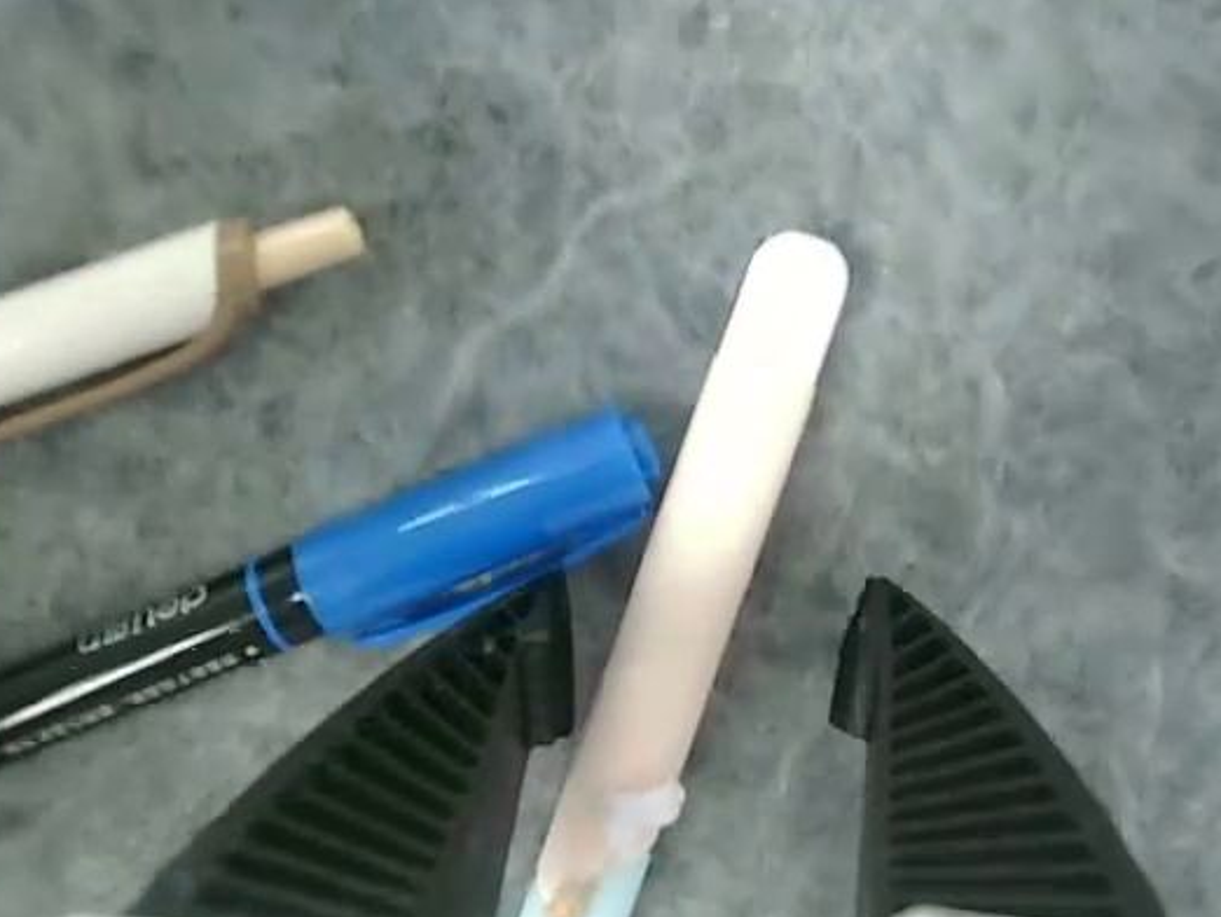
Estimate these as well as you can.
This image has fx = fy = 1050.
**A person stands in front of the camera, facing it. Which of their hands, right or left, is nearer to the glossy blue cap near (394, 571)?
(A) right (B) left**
(A) right

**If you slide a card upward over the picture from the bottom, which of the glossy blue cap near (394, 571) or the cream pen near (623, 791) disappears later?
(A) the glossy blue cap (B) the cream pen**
(A) the glossy blue cap

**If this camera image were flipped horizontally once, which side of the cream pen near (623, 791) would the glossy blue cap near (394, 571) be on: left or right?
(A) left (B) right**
(B) right

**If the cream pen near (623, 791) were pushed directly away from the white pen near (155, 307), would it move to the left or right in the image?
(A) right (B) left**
(A) right

